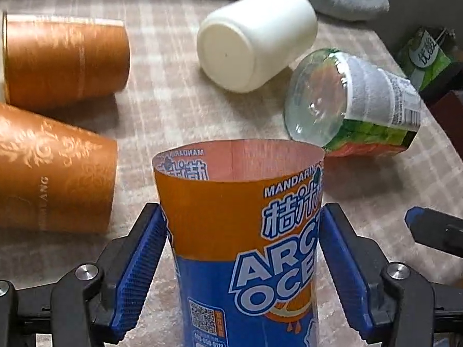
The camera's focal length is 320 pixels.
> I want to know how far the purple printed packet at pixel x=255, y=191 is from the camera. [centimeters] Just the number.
can't see any purple printed packet
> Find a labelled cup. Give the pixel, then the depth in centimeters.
x=353, y=109, 21.0 centimeters
